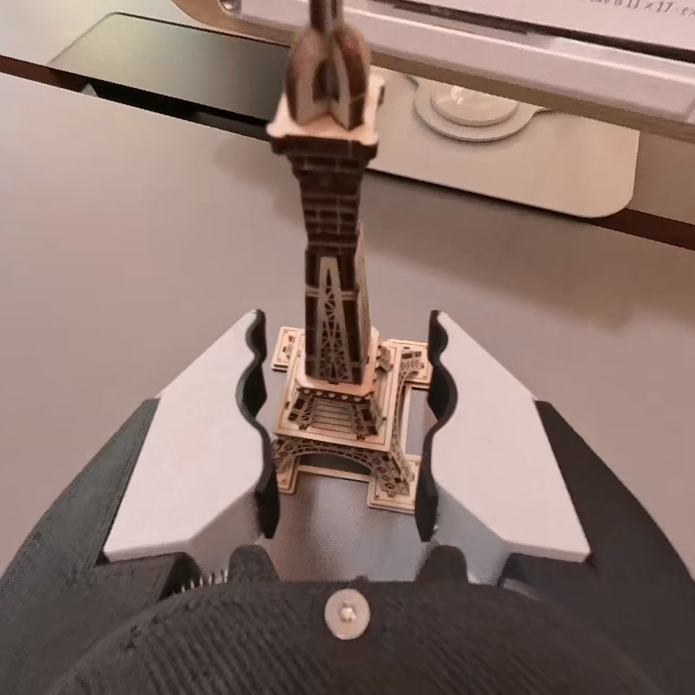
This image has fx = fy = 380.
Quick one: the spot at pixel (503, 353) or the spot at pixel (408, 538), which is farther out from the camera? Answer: the spot at pixel (503, 353)
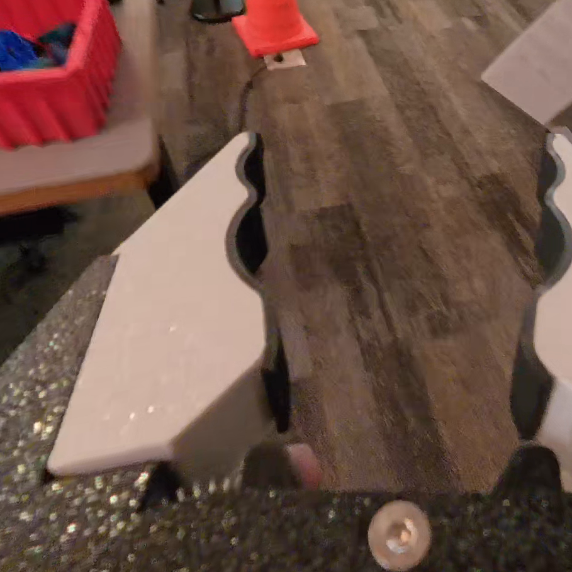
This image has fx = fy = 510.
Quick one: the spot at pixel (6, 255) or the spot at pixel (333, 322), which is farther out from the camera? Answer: the spot at pixel (6, 255)
